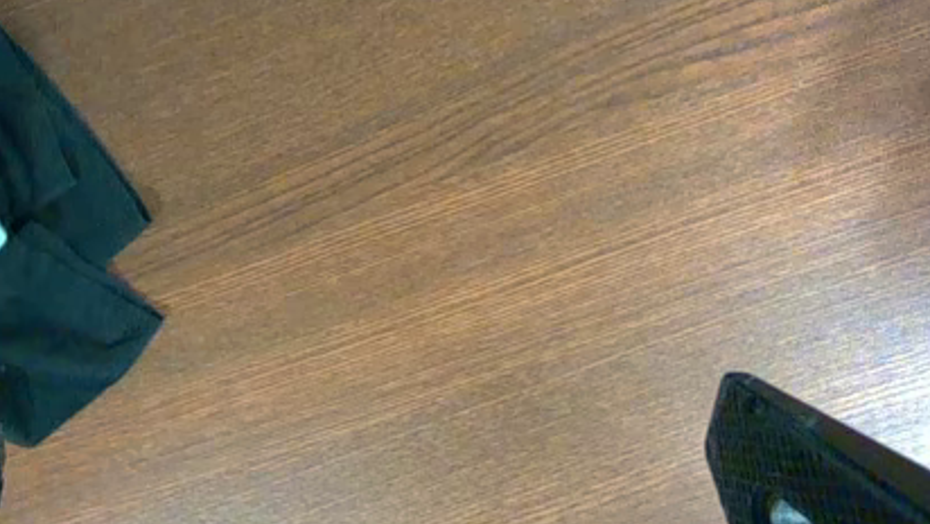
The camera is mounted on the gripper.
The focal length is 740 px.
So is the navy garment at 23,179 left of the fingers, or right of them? Left
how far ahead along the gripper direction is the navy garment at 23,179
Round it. 28 centimetres
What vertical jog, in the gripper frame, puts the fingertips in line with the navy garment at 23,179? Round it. Down 11 centimetres
